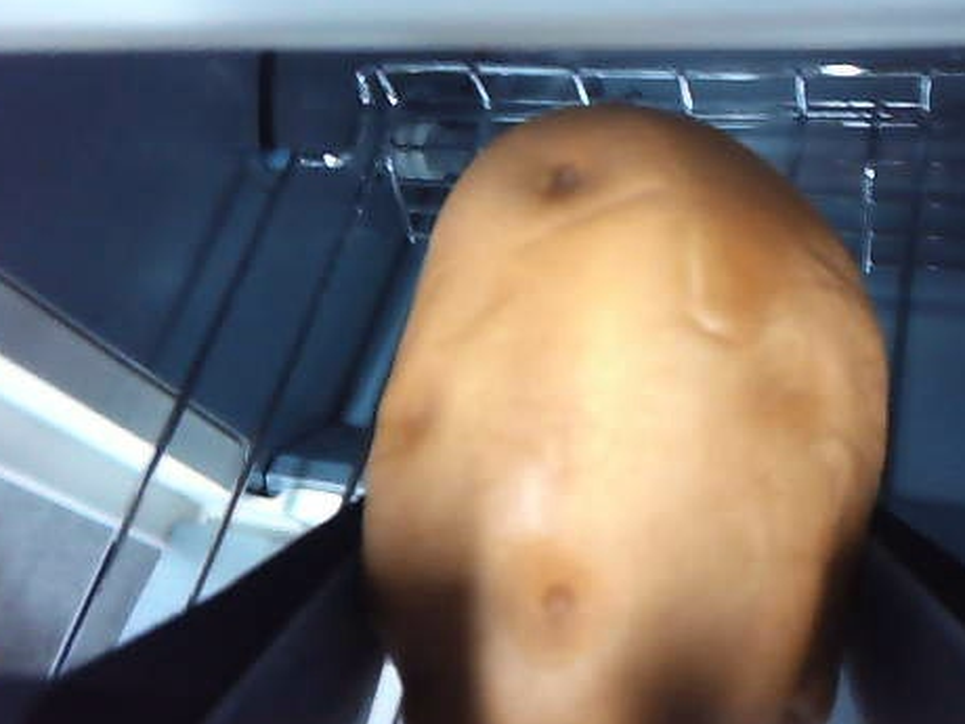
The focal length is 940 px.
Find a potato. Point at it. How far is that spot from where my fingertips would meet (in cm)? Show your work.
Where the fingertips would meet: at (624, 506), depth ≈ 13.4 cm
Potato: at (622, 456), depth ≈ 8.3 cm
Ahead = object depth - fingertip depth = 8.3 - 13.4 = -5.1 cm
Right of the fingertips ≈ 0.0 cm
Down from the fingertips ≈ -1.4 cm
Straight-line distance = √(ahead² + right² + down²) = √((-5.1)² + 0.0² + (-1.4)²) = 5.3 cm
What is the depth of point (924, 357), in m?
0.206
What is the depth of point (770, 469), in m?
0.088
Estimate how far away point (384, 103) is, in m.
0.227
